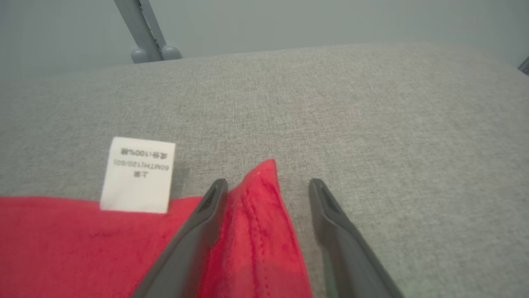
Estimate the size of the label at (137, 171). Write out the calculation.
Physical size: about 3.2 cm
Edges: (133, 211), (141, 139)
Size in pixels = sqrt((141 - 133)^2 + (211 - 139)^2) = 72 px
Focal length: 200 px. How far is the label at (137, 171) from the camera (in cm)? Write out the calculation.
Depth = focal length * physical size / size in pixels = 200 * 3.2 / 72 = 8.9 cm
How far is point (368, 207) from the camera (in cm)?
9.2
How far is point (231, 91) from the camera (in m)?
0.147
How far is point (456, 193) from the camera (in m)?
0.095
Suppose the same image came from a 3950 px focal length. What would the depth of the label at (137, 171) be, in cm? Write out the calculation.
Depth = focal length * physical size / size in pixels = 3950 * 3.2 / 72 = 175.6 cm
